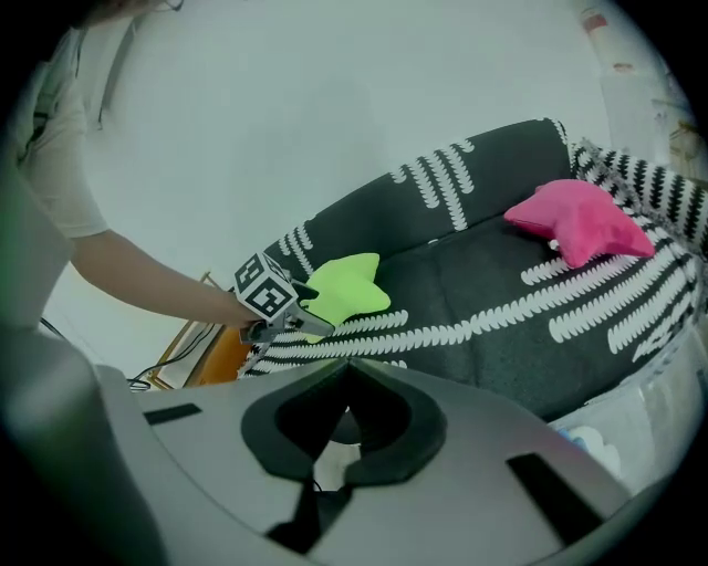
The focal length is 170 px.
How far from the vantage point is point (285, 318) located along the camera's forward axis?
0.26 metres

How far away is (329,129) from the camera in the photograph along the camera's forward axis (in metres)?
0.54

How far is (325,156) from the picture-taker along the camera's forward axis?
0.61m

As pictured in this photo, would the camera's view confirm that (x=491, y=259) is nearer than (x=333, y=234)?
Yes

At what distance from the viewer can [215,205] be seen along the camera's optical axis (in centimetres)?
80.2

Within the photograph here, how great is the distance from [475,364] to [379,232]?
47.6cm

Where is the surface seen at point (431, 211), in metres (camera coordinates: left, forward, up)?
(-0.254, 0.488, 0.218)

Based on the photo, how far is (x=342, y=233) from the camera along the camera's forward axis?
0.60 m

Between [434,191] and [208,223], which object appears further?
[208,223]

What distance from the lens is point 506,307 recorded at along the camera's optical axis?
276 mm

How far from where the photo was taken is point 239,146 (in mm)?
609

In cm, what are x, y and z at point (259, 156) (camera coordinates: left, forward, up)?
(44.4, 63.2, 58.7)

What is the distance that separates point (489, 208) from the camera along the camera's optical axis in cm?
43.4

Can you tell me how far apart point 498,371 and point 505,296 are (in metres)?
0.17

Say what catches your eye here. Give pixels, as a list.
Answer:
- pink star pillow (582, 222)

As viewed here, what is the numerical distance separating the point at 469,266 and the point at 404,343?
26.3 centimetres

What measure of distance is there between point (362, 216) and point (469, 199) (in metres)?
0.35
